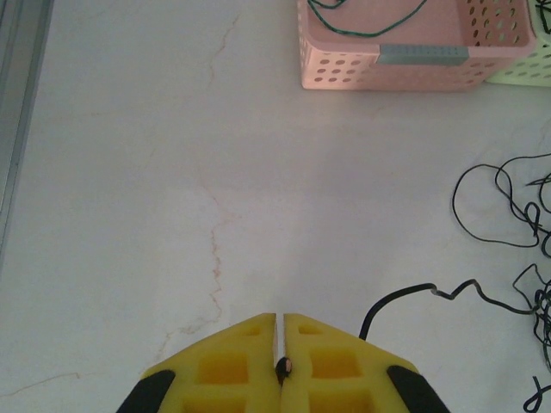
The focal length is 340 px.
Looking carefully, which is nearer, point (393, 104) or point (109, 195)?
point (109, 195)

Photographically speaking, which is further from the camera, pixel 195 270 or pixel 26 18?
pixel 26 18

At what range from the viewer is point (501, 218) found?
1.137ft

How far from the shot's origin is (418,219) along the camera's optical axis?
0.34 meters

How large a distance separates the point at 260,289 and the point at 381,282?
11.7cm

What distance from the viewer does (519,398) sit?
0.31 meters

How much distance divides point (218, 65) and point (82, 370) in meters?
0.33

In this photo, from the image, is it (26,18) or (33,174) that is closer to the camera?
(33,174)

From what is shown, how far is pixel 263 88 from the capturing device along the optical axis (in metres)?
0.36

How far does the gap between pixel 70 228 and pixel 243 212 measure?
0.545 ft

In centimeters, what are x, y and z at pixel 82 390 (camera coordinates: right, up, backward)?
(-16.9, -16.0, -29.2)

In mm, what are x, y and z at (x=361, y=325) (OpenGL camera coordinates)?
(80, -112, -316)

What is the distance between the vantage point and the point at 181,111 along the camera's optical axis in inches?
13.94

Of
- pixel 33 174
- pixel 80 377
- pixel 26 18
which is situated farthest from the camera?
pixel 26 18

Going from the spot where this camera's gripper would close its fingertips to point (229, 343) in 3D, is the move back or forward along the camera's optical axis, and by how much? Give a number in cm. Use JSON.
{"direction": "back", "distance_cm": 1.9}

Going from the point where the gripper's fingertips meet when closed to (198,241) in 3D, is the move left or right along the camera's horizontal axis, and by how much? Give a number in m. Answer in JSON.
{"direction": "left", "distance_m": 0.076}

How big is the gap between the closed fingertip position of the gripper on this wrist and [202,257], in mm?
240

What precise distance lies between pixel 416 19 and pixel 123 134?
35.4 cm

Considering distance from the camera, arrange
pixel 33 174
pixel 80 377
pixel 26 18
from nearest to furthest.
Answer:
pixel 80 377 < pixel 33 174 < pixel 26 18

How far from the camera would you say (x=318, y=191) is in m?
0.34

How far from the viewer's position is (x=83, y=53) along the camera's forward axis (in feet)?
1.19

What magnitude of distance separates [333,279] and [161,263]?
16.4cm

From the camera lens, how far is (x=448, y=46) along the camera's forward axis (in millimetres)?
289

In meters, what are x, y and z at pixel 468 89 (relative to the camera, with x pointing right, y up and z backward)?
(0.214, 0.129, -0.373)

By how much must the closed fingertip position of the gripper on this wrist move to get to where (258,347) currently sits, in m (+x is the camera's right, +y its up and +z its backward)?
(-0.005, 0.005, 0.021)

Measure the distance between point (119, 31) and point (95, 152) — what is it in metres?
0.14

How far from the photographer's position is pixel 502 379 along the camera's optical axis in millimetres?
312
